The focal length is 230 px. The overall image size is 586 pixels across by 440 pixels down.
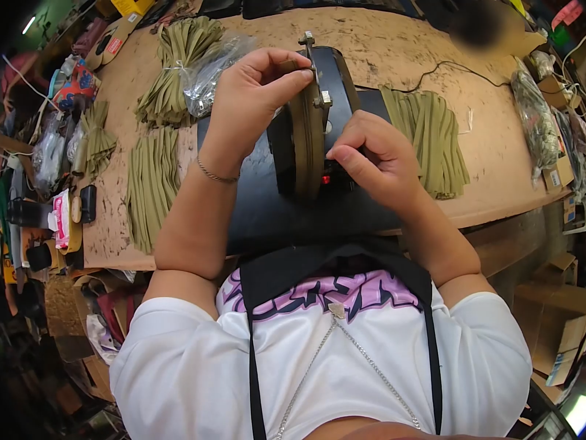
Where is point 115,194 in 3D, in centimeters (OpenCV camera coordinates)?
(-47.0, -6.5, 45.6)

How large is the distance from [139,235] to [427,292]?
554 millimetres

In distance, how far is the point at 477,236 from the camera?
0.61m

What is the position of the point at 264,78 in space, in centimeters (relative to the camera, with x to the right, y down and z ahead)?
(-3.2, -14.8, 20.3)

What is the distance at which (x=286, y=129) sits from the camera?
253 mm

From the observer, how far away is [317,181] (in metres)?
0.28

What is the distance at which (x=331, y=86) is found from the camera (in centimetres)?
25.4

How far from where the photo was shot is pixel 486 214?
41.1 cm

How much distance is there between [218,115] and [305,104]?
3.57 inches

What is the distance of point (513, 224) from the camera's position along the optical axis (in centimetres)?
58.3

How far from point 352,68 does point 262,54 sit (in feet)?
1.23

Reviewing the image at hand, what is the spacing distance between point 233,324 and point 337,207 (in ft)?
0.86

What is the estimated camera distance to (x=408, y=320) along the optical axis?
19.3 cm

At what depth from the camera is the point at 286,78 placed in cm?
17.8

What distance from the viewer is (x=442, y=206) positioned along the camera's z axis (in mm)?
404

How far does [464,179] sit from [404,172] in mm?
359

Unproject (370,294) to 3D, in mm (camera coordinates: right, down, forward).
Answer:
(83, 81, 224)
